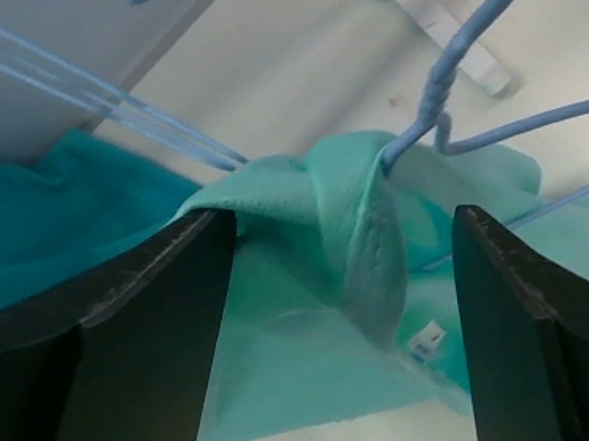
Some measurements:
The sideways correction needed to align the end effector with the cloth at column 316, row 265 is 0.6cm to the left.
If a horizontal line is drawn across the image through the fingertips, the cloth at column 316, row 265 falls below it.
